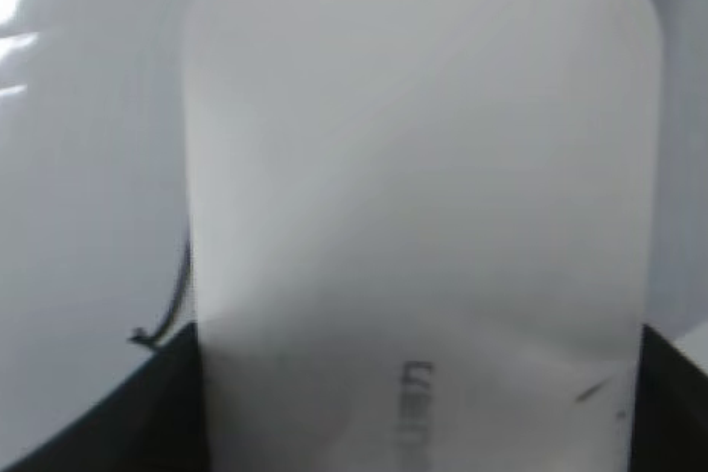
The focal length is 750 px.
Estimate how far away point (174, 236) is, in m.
0.152
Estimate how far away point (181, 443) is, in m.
0.094
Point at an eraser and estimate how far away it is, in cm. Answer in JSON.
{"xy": [417, 210], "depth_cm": 10.3}
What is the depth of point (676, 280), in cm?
14.1
